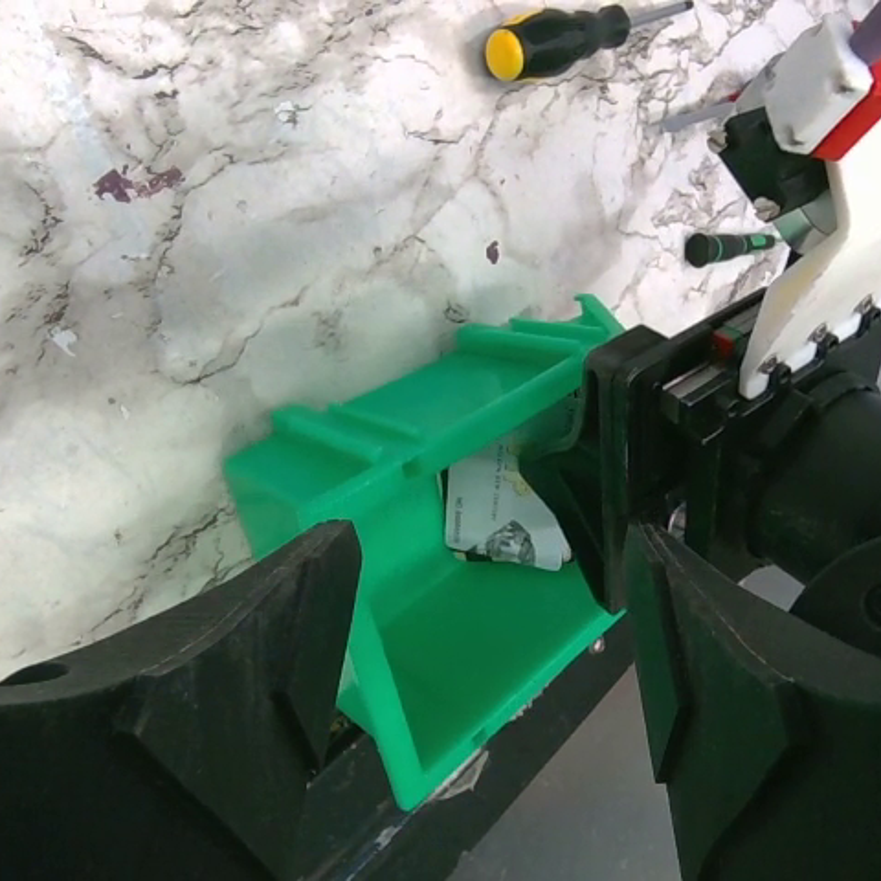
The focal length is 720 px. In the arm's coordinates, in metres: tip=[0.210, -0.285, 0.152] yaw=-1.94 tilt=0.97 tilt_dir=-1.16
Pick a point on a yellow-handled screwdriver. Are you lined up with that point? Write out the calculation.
Yellow-handled screwdriver: at (553, 37)
Going straight down, the gripper lands at: (205, 434)
Offset right in the image ~ 0.138 m
Offset up in the image ~ 0.142 m
Image right, in the arm's axes = (cos(yaw), sin(yaw)) = (cos(-1.94), sin(-1.94)) = (-0.361, -0.933)
Image up, in the arm's axes = (-sin(yaw), cos(yaw)) = (0.933, -0.361)
Move = offset right * image right + offset up * image up = 0.138 * (-0.361, -0.933) + 0.142 * (0.933, -0.361) = (0.083, -0.180) m
New position = tip + move = (0.210, -0.285) + (0.083, -0.180) = (0.293, -0.465) m
Distance to move = sqrt(0.083**2 + (-0.180)**2) = 0.198 m
Lined up (within 0.02 m)? 0.198 >= 0.02, so no
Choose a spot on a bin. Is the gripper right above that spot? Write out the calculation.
Bin: at (406, 459)
Going straight down, the gripper lands at: (205, 434)
Offset right in the image ~ 0.027 m
Offset up in the image ~ 0.001 m
Image right, in the arm's axes = (cos(yaw), sin(yaw)) = (cos(-1.94), sin(-1.94)) = (-0.361, -0.933)
Image up, in the arm's axes = (-sin(yaw), cos(yaw)) = (0.933, -0.361)
Move = offset right * image right + offset up * image up = 0.027 * (-0.361, -0.933) + 0.001 * (0.933, -0.361) = (-0.009, -0.026) m
New position = tip + move = (0.210, -0.285) + (-0.009, -0.026) = (0.201, -0.311) m
Distance to move = sqrt((-0.009)**2 + (-0.026)**2) = 0.028 m
Lined up (within 0.02 m)? 0.028 >= 0.02, so no
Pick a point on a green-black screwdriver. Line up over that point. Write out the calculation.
Green-black screwdriver: at (727, 245)
Going straight down, the gripper lands at: (205, 434)
Offset right in the image ~ 0.313 m
Offset up in the image ~ 0.067 m
Image right, in the arm's axes = (cos(yaw), sin(yaw)) = (cos(-1.94), sin(-1.94)) = (-0.361, -0.933)
Image up, in the arm's axes = (-sin(yaw), cos(yaw)) = (0.933, -0.361)
Move = offset right * image right + offset up * image up = 0.313 * (-0.361, -0.933) + 0.067 * (0.933, -0.361) = (-0.050, -0.316) m
New position = tip + move = (0.210, -0.285) + (-0.050, -0.316) = (0.160, -0.601) m
Distance to move = sqrt((-0.050)**2 + (-0.316)**2) = 0.320 m
Lined up to begin with (within 0.02 m)? 0.320 >= 0.02, so no
